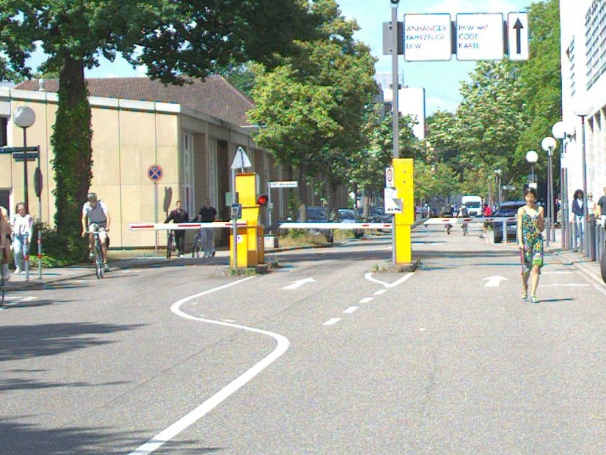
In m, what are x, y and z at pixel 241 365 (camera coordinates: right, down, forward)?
(-0.59, 1.30, 22.17)

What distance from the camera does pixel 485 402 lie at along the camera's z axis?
17834 mm

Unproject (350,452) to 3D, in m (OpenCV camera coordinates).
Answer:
(0.30, 1.38, 14.42)

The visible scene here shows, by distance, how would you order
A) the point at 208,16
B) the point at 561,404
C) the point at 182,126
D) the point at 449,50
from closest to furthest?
the point at 561,404 → the point at 449,50 → the point at 208,16 → the point at 182,126

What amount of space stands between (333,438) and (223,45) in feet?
169

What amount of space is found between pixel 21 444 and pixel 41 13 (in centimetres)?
4091

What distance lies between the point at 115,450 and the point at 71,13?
42493 millimetres

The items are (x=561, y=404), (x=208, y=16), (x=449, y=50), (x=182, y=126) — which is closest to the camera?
(x=561, y=404)

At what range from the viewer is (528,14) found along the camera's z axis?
5066cm

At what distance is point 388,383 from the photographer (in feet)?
64.6

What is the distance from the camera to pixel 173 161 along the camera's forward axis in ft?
258

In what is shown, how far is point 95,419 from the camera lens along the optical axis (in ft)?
55.3

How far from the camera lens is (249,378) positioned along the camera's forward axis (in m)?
20.5

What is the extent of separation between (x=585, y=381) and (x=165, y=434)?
5.41 m

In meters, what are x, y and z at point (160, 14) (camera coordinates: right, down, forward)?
(-3.40, -5.05, 55.86)

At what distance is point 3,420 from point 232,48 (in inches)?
1959

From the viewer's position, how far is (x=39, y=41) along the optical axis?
2198 inches

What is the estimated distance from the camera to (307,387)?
19493 millimetres

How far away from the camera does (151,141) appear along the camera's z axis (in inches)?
3115

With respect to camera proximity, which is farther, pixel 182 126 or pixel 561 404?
pixel 182 126

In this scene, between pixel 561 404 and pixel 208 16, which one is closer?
pixel 561 404

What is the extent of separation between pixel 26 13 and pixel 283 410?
39.3m

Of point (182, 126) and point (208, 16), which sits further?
point (182, 126)
